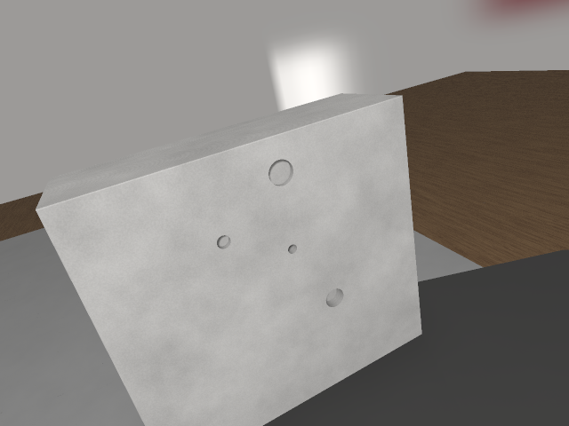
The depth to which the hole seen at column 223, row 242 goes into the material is 0.004 m.
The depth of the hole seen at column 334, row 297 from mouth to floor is 0.009 m.
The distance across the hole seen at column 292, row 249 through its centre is 0.006 m.
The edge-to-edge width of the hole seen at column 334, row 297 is 0.014 m.
